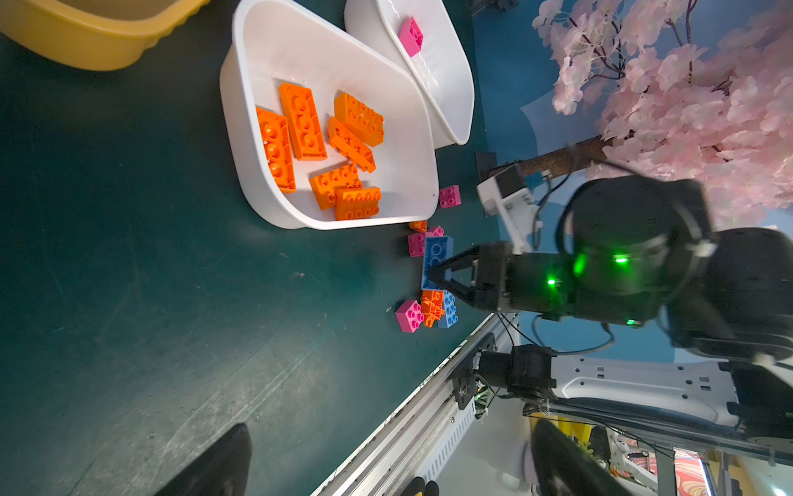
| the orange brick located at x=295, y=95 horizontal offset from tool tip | left by 90 millimeters |
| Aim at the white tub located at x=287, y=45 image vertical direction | up |
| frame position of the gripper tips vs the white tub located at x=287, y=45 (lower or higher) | lower |
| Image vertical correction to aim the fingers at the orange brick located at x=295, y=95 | up |
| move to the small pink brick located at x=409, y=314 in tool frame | right by 26 millimeters, down by 128 millimeters and forward by 252 millimeters |
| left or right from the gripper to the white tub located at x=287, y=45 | left |
